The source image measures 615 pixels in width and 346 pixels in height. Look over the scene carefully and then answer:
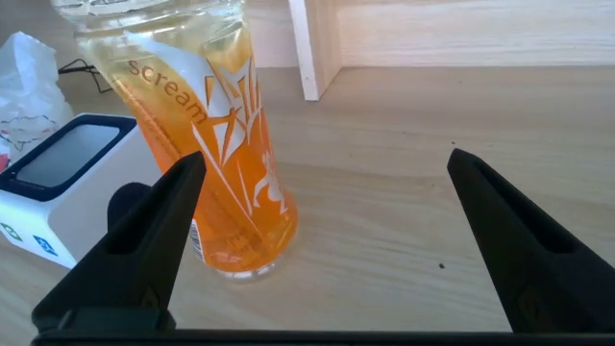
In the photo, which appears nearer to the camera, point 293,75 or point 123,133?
point 123,133

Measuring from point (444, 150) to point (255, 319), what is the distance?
19.9 centimetres

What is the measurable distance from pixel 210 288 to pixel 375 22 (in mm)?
362

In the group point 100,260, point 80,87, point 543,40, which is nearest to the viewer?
point 100,260

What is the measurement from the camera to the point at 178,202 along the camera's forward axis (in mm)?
95

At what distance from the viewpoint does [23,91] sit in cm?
38.1

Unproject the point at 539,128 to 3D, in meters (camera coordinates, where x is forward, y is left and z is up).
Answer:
(0.269, -0.198, 0.040)

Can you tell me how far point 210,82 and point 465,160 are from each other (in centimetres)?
9.9

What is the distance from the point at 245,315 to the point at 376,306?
0.07 m

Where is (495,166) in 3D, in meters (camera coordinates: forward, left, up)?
(0.241, -0.143, 0.006)

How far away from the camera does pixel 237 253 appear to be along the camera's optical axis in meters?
0.17

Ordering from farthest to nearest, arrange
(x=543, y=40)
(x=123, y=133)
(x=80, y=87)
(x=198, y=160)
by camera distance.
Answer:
(x=80, y=87) → (x=543, y=40) → (x=123, y=133) → (x=198, y=160)

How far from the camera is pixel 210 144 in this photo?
136 millimetres

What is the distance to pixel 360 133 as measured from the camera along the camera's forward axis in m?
0.31

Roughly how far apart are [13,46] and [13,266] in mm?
336

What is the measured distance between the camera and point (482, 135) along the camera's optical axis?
27.3cm

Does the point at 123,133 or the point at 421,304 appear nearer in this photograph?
the point at 421,304

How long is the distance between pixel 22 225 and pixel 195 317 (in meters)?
0.14

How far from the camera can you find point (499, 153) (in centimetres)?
25.4

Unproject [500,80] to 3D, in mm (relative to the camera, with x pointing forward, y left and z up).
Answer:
(345, -211, 104)

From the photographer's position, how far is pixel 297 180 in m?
0.27

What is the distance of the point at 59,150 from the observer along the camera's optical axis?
0.24m

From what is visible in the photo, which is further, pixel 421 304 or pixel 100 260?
pixel 421 304
